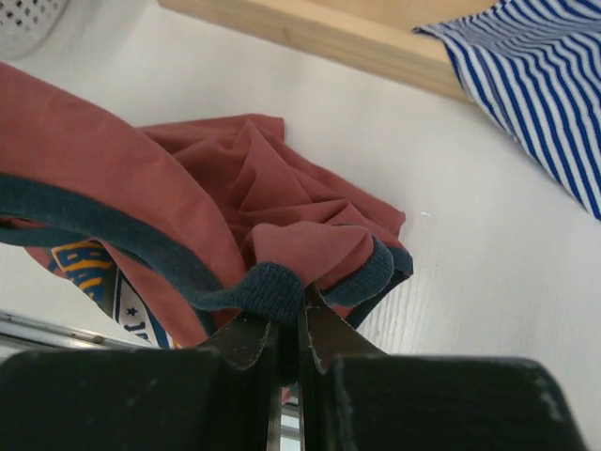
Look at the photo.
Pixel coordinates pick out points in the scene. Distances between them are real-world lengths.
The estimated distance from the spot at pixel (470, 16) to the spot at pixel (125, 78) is 33.5 cm.
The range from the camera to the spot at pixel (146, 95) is 34.4 cm.
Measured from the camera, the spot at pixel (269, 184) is 27.8 cm away.
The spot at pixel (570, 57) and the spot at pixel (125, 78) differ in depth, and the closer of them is the spot at pixel (570, 57).
